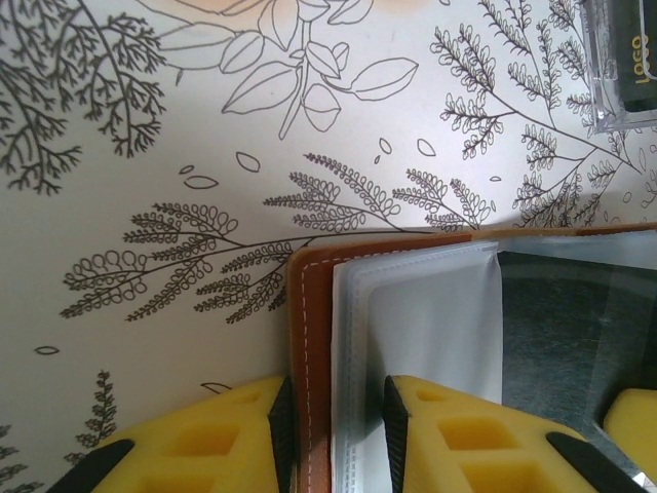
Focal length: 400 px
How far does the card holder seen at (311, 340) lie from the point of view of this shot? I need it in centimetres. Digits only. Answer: 8.4
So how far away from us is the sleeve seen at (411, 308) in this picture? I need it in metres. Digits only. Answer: 0.097
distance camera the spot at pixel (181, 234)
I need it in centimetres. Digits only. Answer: 7.7
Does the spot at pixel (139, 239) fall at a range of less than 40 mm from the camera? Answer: nope
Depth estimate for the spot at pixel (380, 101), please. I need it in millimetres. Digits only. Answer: 94
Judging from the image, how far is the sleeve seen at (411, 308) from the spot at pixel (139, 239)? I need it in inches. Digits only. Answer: 2.4
